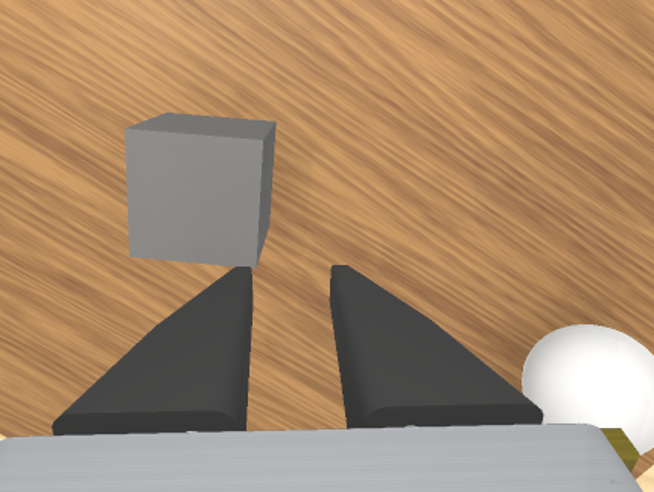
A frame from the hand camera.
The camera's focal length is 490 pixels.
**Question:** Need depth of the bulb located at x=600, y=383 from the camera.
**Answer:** 6.6 inches.

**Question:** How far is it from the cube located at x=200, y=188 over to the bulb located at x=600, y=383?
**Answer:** 5.5 inches.

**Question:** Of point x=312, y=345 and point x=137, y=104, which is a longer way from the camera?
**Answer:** Point x=312, y=345.

